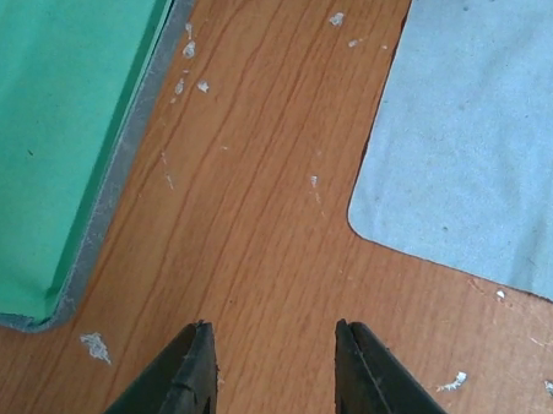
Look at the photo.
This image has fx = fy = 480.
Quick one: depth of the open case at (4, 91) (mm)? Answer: 177 mm
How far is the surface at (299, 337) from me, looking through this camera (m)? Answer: 0.166 m
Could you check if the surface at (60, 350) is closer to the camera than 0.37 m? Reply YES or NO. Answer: YES
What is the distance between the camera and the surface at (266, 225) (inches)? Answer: 6.8 in
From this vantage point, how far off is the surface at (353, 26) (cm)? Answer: 18.6 cm
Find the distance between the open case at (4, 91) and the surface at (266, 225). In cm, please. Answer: 11.2 cm
